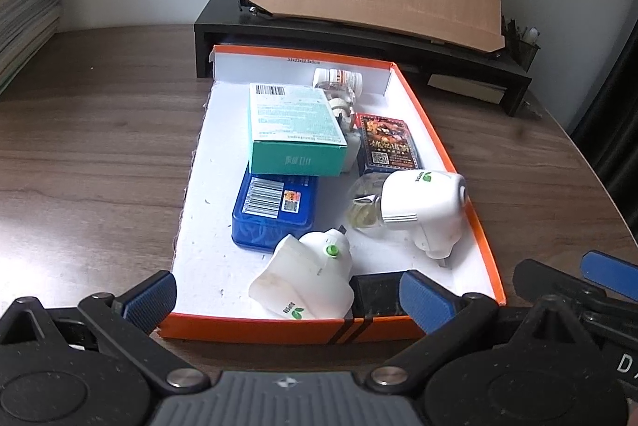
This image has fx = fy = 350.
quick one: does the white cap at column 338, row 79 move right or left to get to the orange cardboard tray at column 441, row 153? right
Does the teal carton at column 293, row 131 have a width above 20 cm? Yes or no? No.
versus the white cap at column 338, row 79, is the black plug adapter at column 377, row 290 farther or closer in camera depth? closer
